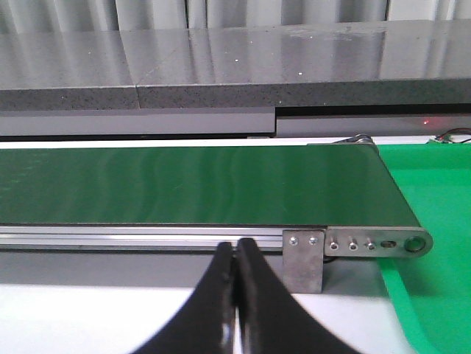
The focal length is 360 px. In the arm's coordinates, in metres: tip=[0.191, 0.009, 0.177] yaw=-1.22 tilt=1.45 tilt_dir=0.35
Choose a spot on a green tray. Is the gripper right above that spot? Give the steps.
Green tray: at (429, 287)
Spot straight below the gripper: below the image
Gap right in the image ~ 0.161 m
Gap up in the image ~ 0.146 m
Image right, in the arm's axes = (cos(yaw), sin(yaw)) = (cos(-1.22), sin(-1.22)) = (0.344, -0.939)
Image up, in the arm's axes = (-sin(yaw), cos(yaw)) = (0.939, 0.344)
Move = gap right * image right + gap up * image up = 0.161 * (0.344, -0.939) + 0.146 * (0.939, 0.344) = (0.192, -0.101) m
New position = tip + move = (0.191, 0.009) + (0.192, -0.101) = (0.383, -0.092) m
Distance to move = sqrt(0.192**2 + (-0.101)**2) = 0.217 m
Lined up (within 0.02 m)? 0.217 >= 0.02, so no
